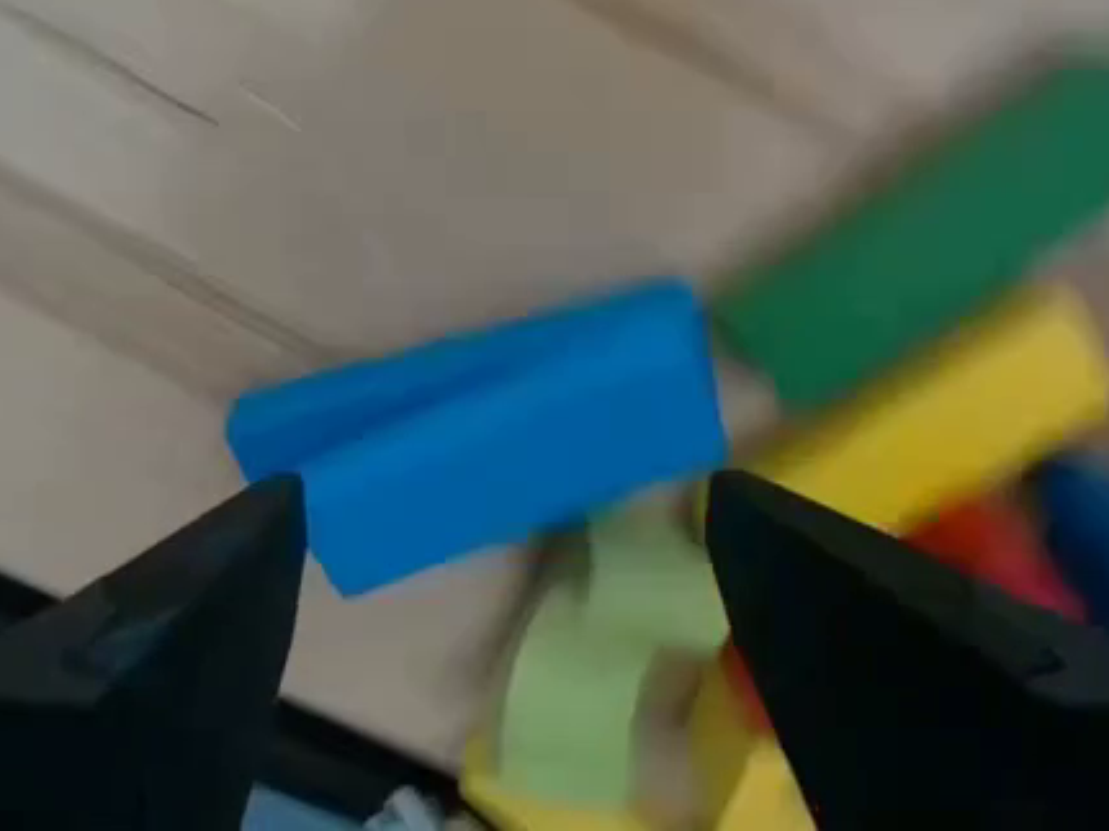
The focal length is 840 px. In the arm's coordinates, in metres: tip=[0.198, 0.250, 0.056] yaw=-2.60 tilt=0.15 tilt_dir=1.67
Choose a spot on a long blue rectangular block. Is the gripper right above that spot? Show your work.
Long blue rectangular block: at (485, 441)
Going straight down, the gripper lands at: (525, 389)
Error right in the image ≈ -0.007 m
Error up in the image ≈ -0.009 m
Image right, in the arm's axes = (cos(yaw), sin(yaw)) = (cos(-2.60), sin(-2.60)) = (-0.857, -0.516)
Image up, in the arm's axes = (-sin(yaw), cos(yaw)) = (0.516, -0.857)
Move = error right × image right + error up × image up = -0.007 × (-0.857, -0.516) + (-0.009) × (0.516, -0.857) = (0.001, 0.011) m
New position = tip + move = (0.198, 0.250) + (0.001, 0.011) = (0.199, 0.261) m
Distance to move = √(0.001² + 0.011²) = 0.011 m
Lined up (within 0.02 m)? 0.011 < 0.02, so yes
